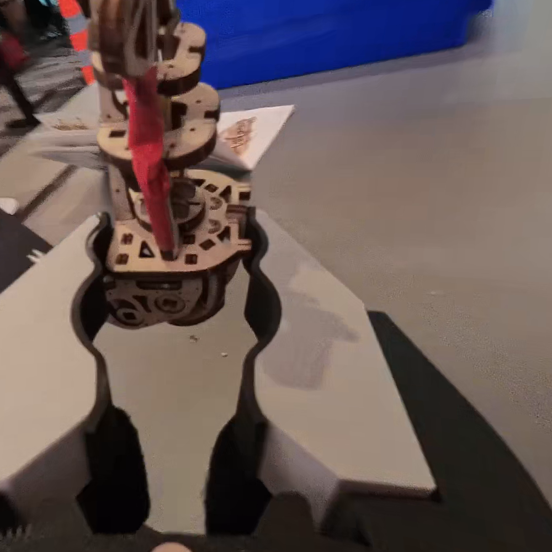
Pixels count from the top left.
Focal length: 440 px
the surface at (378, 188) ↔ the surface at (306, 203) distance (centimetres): 4
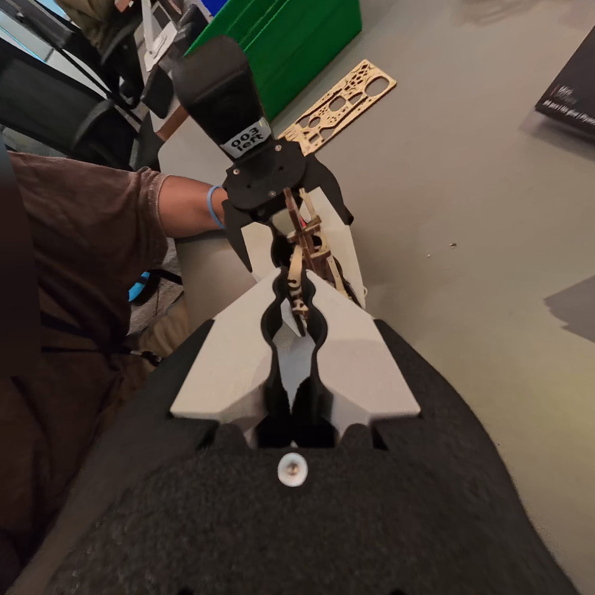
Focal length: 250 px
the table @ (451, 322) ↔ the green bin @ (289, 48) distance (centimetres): 45
